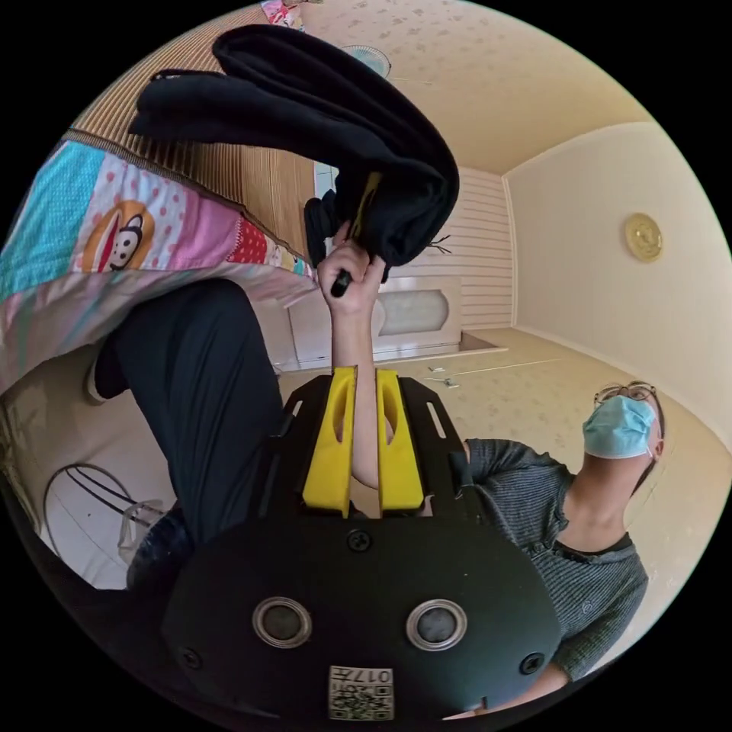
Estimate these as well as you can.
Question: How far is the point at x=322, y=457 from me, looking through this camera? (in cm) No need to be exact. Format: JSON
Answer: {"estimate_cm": 7}

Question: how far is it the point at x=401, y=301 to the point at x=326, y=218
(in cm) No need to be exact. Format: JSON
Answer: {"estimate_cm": 149}

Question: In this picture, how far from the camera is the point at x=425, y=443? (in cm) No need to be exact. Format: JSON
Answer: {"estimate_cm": 8}

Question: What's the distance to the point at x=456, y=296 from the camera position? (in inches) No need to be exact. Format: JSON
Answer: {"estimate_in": 83}

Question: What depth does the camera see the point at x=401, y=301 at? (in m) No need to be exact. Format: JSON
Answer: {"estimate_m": 2.08}

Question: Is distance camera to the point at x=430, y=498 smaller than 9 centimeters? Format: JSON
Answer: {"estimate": true}

